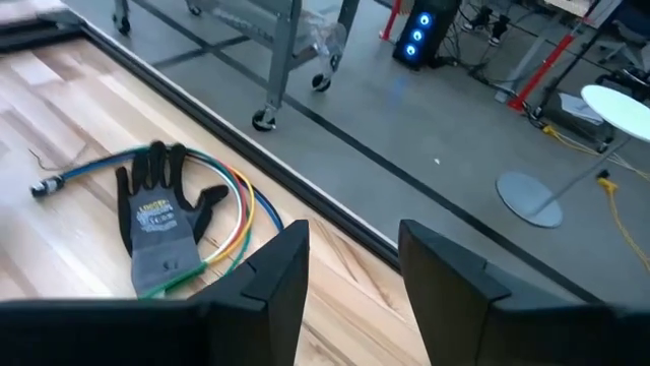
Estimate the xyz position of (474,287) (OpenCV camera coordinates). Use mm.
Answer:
(30, 21, 64)

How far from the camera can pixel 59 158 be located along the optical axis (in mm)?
470

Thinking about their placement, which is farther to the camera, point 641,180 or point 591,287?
point 641,180

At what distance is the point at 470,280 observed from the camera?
0.066 m

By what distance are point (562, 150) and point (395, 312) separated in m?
2.713

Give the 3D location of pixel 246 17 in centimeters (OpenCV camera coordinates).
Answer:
(-35.2, -75.0, 150.2)

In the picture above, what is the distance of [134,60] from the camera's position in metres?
0.635

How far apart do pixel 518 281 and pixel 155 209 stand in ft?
1.501

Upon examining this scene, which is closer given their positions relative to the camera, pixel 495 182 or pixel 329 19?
pixel 329 19

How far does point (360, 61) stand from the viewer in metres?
2.613

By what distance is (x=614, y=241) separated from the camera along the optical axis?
1978 millimetres

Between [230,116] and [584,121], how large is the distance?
8.967 ft

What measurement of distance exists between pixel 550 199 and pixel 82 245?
7.081 feet

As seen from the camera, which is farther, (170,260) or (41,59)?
(41,59)

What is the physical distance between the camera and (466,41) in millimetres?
3437

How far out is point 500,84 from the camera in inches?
114.72

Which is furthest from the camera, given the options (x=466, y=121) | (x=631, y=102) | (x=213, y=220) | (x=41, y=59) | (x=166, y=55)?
(x=466, y=121)

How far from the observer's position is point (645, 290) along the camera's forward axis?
5.828ft

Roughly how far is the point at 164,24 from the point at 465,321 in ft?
8.769

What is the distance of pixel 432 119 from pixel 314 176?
111.3 cm

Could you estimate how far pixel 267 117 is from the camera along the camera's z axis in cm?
170.8

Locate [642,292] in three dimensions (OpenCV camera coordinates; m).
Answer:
(1.728, 0.602, 1.766)

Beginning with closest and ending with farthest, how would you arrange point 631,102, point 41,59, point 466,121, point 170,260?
1. point 170,260
2. point 41,59
3. point 631,102
4. point 466,121
